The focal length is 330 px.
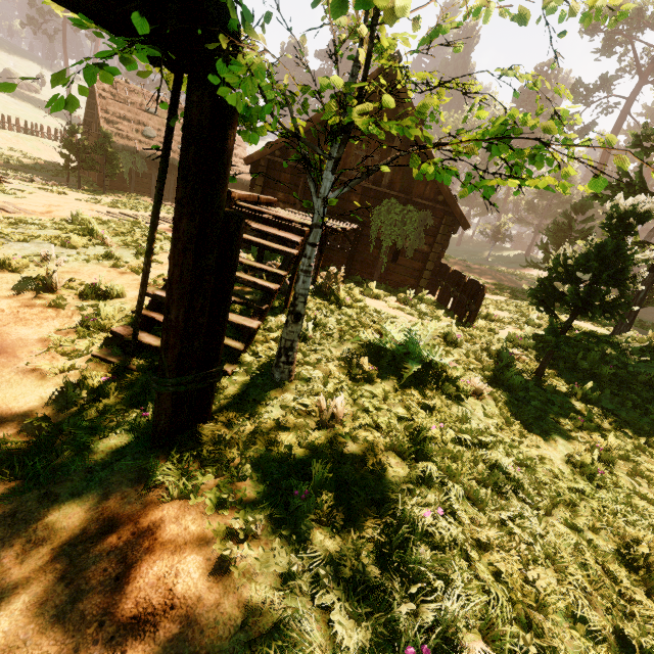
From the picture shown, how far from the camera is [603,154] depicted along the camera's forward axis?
99.7 ft

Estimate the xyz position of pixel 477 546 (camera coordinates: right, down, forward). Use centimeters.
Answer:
(129, 187, 279)

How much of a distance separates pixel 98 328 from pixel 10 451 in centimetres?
232

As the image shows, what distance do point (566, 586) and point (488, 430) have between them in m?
1.80

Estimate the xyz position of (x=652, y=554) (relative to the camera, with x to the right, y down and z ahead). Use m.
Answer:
(3.20, 2.23, 3.21)

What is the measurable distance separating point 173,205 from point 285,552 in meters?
25.5

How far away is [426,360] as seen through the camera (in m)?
5.32

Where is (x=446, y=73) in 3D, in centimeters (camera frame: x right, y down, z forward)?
(2642, -5635, 7256)

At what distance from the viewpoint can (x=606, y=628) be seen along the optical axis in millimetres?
2477

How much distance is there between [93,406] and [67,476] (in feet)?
2.93

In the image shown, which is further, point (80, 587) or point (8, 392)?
point (8, 392)

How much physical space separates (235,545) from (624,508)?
423 cm

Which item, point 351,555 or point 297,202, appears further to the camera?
point 297,202

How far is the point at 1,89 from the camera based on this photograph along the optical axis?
1.25 meters

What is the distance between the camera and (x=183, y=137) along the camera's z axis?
217cm

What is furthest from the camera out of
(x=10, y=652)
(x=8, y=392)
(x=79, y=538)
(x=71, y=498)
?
(x=8, y=392)

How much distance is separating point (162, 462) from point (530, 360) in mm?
7775

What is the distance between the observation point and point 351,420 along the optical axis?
377cm

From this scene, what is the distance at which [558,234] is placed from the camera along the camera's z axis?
21562mm

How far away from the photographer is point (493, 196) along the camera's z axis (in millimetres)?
46844

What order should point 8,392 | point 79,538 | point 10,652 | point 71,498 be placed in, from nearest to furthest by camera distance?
point 10,652, point 79,538, point 71,498, point 8,392

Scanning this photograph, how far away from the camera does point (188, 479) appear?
9.02ft

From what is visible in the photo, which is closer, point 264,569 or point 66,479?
point 264,569
